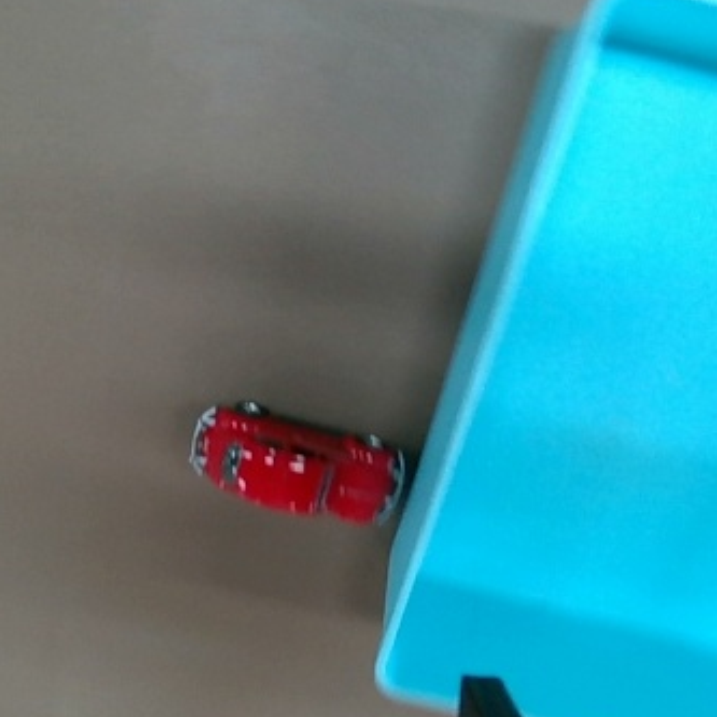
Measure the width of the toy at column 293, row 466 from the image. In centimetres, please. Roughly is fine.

About 5cm, judging by the image.

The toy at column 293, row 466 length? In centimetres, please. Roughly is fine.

Approximately 11cm.

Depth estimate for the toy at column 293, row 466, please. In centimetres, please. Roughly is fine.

About 43cm from the camera.

